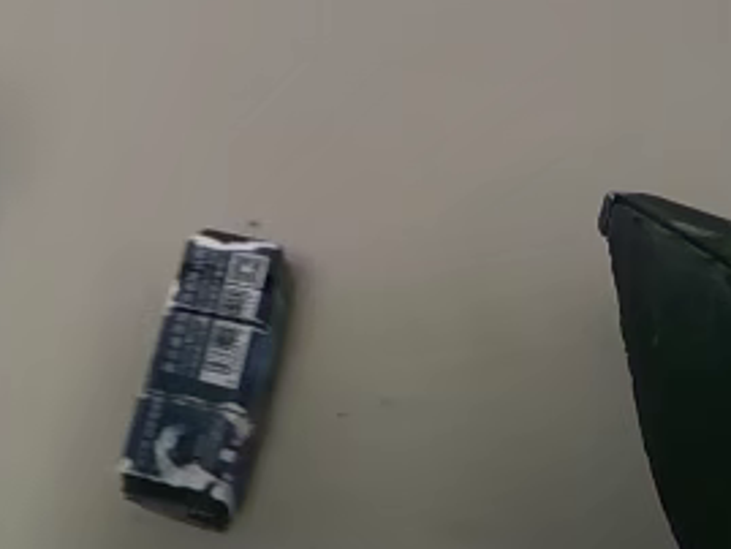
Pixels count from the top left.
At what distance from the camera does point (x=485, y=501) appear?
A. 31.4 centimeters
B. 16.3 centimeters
B. 16.3 centimeters
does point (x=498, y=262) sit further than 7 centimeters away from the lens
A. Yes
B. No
A. Yes
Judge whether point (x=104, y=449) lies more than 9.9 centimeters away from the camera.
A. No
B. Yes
B. Yes
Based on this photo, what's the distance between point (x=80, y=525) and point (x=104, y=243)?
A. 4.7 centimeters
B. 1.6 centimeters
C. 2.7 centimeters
A. 4.7 centimeters
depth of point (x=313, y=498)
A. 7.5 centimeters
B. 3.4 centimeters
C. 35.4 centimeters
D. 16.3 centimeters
D. 16.3 centimeters
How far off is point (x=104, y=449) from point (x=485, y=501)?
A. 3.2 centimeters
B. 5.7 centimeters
B. 5.7 centimeters
